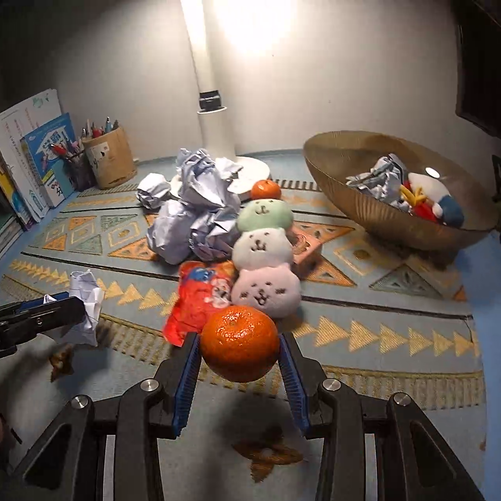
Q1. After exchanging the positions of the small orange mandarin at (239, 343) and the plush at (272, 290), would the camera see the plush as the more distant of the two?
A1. no

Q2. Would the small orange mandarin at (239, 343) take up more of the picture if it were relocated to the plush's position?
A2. no

